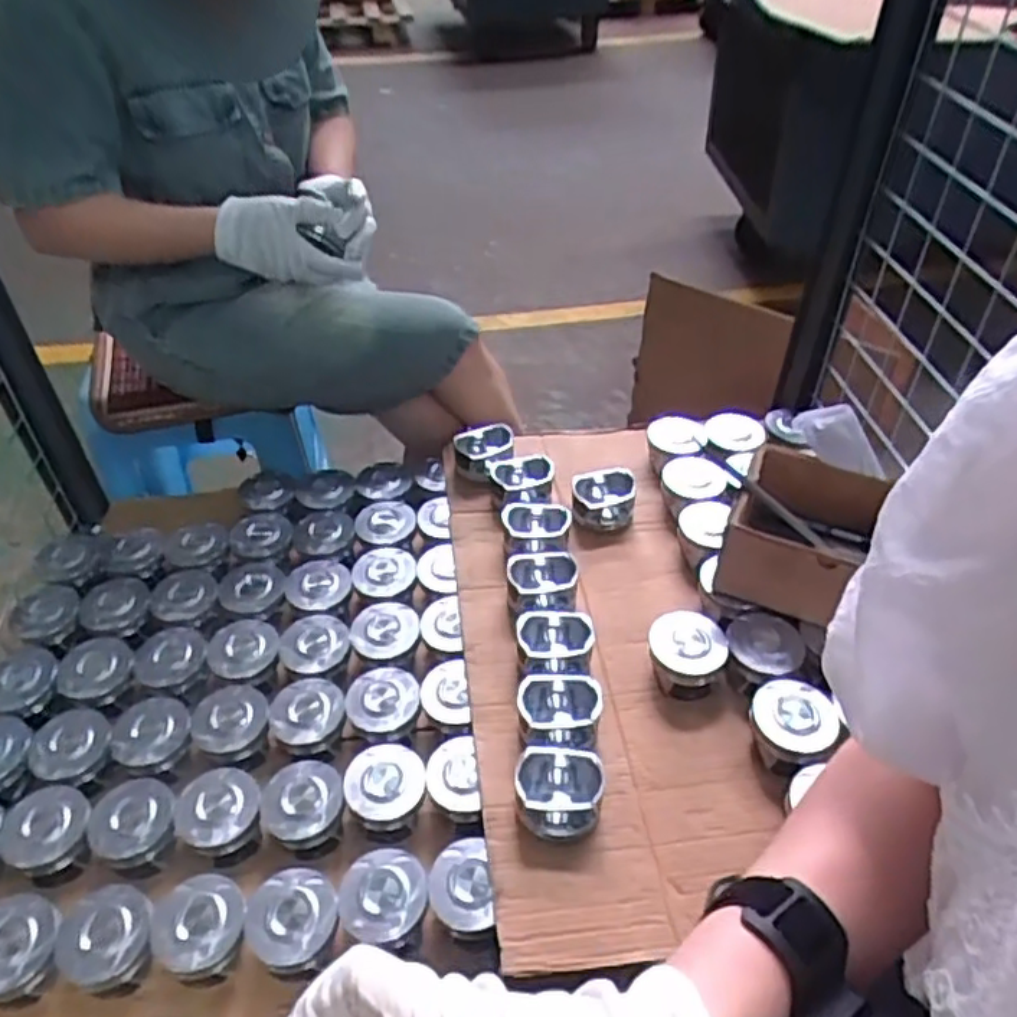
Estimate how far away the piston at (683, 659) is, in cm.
83.5
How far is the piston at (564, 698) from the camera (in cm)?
79.2
